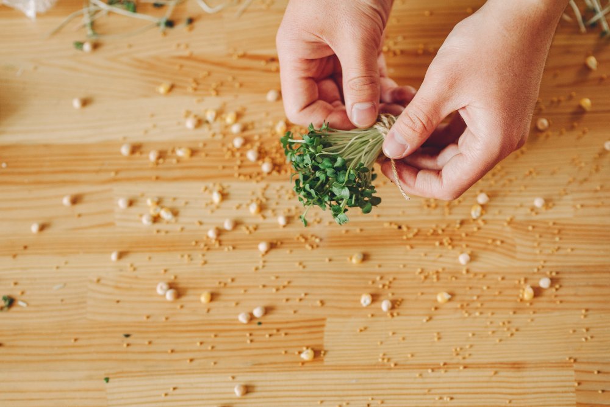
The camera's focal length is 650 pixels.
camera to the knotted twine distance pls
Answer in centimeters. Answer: 37.3 centimeters
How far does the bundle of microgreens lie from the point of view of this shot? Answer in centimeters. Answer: 35.3 centimeters
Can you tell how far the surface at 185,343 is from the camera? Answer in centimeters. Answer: 41.8 centimeters
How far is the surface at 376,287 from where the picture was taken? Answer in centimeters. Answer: 42.2 centimeters
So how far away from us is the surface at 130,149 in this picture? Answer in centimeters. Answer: 43.2 centimeters
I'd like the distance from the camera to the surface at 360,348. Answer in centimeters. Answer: 41.7 centimeters
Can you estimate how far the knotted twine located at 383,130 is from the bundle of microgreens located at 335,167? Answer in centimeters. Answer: 4.1 centimeters
